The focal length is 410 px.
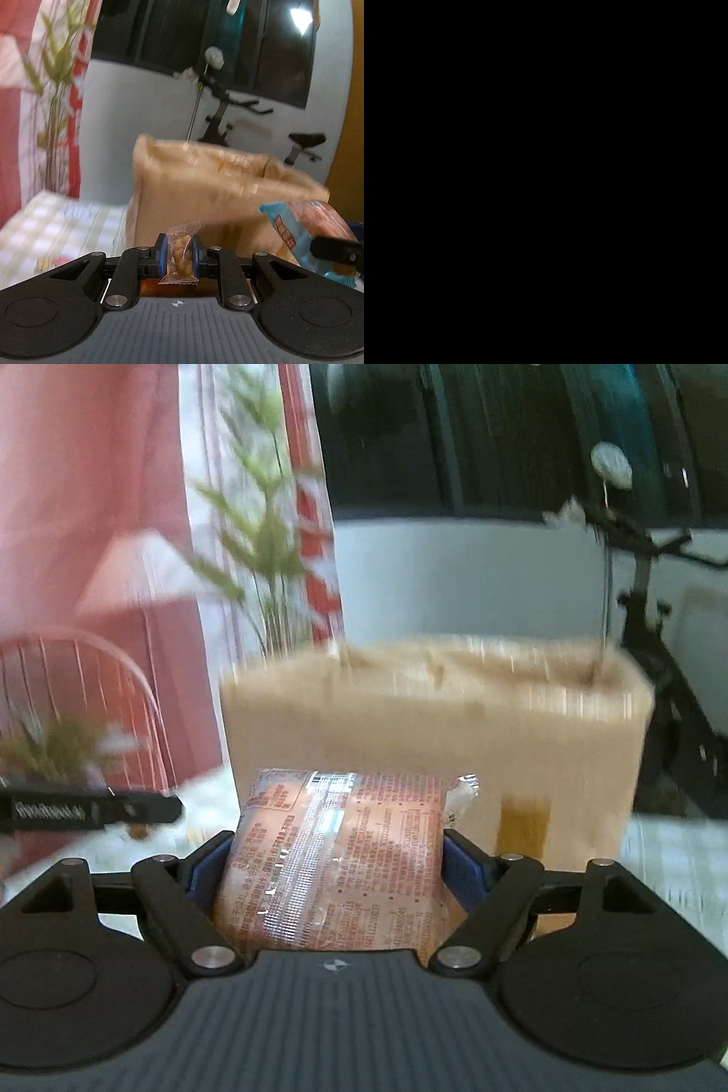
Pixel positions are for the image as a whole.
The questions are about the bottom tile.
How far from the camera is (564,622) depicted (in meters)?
1.421

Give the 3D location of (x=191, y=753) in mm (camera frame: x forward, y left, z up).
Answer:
(702, 306, -44)

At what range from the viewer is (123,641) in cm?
56.5

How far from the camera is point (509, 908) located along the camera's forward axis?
0.233ft

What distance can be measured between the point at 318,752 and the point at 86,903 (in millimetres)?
208

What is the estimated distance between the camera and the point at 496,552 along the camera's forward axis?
129.9 centimetres

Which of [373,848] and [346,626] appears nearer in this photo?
[373,848]

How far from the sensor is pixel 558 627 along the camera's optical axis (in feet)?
4.659

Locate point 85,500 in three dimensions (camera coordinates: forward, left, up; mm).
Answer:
(460, 415, 351)

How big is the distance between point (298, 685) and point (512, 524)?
4.481 ft

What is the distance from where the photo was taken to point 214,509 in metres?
0.653

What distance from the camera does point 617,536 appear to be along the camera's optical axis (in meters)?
0.970

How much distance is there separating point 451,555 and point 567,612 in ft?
1.723

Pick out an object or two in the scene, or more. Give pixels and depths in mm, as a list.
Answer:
- tan box [451,734]: 214 mm
- green plant [261,550]: 755 mm

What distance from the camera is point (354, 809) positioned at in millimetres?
117

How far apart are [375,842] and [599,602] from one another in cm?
171.0

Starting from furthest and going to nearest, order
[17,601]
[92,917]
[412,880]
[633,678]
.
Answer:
[17,601], [633,678], [412,880], [92,917]

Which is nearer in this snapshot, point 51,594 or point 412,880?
point 412,880
